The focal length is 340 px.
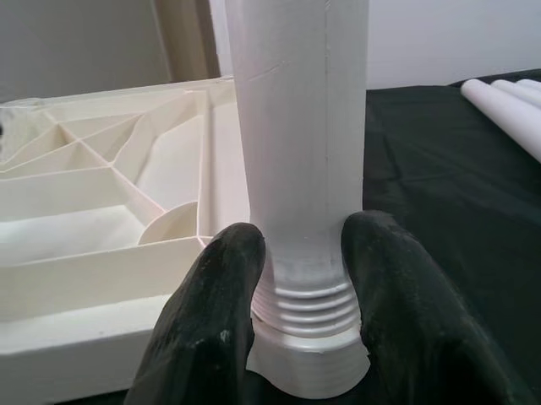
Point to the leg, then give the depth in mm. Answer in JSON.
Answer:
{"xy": [296, 101], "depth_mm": 85}

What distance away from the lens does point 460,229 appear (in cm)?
22.2

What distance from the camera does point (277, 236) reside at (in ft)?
0.335

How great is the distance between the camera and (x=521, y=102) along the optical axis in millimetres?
400

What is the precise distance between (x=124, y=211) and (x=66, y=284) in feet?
0.328

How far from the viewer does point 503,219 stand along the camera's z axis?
9.08 inches

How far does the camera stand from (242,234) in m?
0.084

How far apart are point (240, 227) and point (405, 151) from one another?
0.312 m

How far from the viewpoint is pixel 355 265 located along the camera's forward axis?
8.3 centimetres

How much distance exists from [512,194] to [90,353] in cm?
29.4

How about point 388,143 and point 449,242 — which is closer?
point 449,242

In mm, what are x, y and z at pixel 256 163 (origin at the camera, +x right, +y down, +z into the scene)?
(-4, -10, 97)

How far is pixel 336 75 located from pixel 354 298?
66mm

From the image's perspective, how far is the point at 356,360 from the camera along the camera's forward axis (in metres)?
0.111

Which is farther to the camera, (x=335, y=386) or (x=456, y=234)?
(x=456, y=234)

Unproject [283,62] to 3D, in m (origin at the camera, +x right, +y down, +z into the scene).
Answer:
(0.003, -0.032, 0.082)

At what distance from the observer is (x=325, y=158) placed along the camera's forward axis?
0.091m

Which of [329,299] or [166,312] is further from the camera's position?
[329,299]
